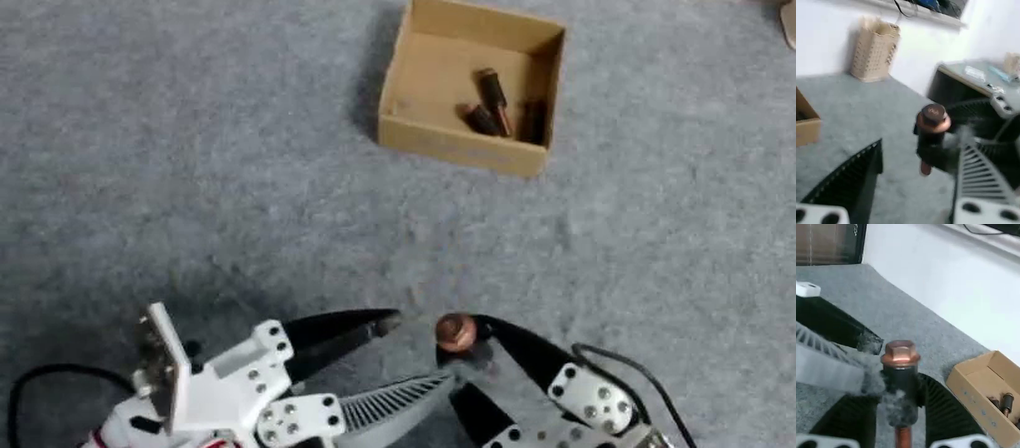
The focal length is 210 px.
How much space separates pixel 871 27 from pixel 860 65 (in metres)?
0.13

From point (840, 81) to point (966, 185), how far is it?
0.54m

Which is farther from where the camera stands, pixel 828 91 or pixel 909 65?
pixel 909 65

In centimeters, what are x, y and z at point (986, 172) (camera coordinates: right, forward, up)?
(3.1, 8.7, -2.4)

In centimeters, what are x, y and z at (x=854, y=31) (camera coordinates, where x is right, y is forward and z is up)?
(-17.6, 68.5, 26.5)

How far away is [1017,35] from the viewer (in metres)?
1.82

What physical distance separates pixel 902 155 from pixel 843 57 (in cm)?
44.8

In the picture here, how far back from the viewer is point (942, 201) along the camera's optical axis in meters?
0.35

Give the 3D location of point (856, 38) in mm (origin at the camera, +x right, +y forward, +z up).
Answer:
(-175, 707, 248)

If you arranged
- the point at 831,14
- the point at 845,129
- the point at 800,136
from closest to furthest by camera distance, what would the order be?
1. the point at 800,136
2. the point at 845,129
3. the point at 831,14

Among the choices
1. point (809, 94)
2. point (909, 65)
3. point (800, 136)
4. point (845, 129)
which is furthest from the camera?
point (909, 65)

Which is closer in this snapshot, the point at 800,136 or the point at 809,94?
the point at 800,136

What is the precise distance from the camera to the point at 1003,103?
196 mm

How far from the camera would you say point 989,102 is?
0.20m

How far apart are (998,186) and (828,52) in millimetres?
662

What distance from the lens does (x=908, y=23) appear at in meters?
0.89

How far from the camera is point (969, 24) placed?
1.33 meters

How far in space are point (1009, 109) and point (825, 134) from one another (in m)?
0.32

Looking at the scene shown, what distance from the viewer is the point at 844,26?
641mm

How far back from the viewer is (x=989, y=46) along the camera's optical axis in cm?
171.8

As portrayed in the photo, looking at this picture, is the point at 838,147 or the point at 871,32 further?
the point at 871,32

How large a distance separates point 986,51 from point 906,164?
157.4 cm

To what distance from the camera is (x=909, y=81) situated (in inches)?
44.59
